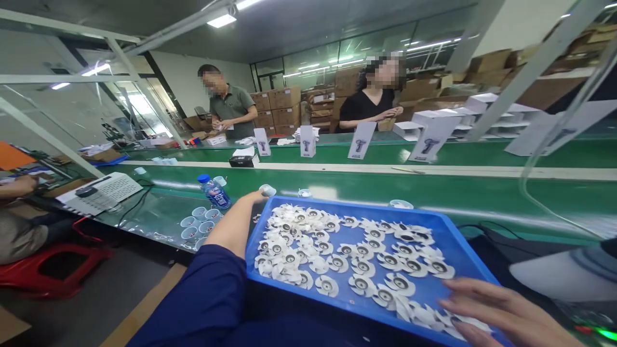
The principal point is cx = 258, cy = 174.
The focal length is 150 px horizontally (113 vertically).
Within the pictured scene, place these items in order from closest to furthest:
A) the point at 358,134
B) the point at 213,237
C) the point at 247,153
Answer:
1. the point at 213,237
2. the point at 358,134
3. the point at 247,153

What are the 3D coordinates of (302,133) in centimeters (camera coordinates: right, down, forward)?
(24.2, -30.3, 83.6)

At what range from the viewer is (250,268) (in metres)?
0.397

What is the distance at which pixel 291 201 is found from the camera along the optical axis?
0.518 meters

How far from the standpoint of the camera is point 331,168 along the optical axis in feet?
2.580

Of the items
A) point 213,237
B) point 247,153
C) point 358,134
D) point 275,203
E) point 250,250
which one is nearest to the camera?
point 213,237

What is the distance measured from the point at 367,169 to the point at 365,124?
10.67 inches

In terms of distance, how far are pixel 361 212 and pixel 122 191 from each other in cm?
115.4

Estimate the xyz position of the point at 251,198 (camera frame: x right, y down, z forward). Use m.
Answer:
(-0.024, 0.108, 0.518)

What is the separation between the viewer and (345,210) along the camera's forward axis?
0.479 meters

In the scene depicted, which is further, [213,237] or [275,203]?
[275,203]

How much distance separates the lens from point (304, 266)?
0.377 m

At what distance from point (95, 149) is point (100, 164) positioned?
0.200 meters

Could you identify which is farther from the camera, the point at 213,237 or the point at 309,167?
the point at 309,167

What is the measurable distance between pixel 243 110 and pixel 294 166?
2.979 ft

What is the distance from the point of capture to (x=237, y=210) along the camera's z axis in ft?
1.377

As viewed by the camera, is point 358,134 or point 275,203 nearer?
point 275,203

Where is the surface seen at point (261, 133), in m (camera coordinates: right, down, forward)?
(0.019, -0.343, 0.952)

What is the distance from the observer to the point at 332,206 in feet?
1.600

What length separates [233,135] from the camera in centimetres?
153.6

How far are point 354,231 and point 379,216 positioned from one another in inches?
3.69

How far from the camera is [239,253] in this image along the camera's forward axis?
1.031 ft

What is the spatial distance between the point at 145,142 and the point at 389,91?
8.302ft
